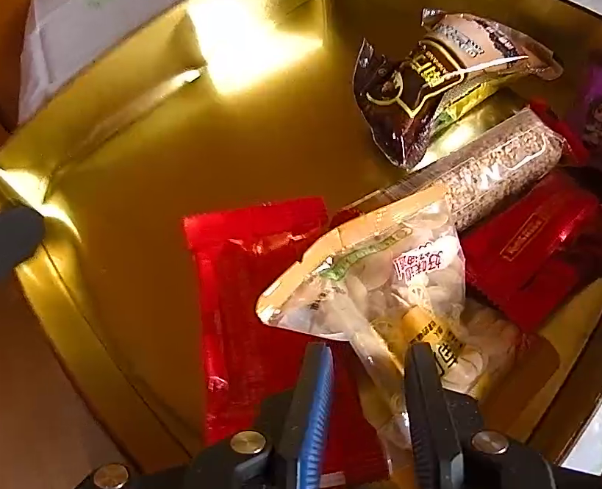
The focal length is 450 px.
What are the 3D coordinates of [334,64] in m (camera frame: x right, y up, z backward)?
(0.018, 0.108, -0.257)

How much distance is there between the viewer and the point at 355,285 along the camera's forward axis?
0.140 meters

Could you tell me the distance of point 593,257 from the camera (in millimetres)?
152

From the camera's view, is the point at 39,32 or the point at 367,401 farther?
the point at 39,32

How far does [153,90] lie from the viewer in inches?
10.37

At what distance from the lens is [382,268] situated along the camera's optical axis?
0.469ft

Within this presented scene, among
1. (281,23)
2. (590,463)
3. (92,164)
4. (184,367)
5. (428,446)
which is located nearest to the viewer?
(428,446)

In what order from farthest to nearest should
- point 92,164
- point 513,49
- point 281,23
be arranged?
point 281,23 → point 92,164 → point 513,49

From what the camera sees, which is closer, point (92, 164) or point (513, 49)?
point (513, 49)

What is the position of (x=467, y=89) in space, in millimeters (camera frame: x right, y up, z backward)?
(80, 76, -202)

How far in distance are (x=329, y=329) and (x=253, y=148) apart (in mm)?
129

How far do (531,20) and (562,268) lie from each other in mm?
150

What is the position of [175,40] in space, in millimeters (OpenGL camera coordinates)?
(-81, 124, -253)

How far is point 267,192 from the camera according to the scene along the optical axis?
0.215 m

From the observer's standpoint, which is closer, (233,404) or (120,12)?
(233,404)

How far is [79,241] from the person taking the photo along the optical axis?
0.224 m

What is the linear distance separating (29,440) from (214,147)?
835mm

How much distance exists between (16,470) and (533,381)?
3.177 feet

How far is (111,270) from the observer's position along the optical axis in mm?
210

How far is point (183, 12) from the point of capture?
0.245 meters

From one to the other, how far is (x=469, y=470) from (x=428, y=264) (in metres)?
0.084

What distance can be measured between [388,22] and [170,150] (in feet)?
0.532

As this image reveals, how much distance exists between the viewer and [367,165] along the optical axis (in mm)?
212
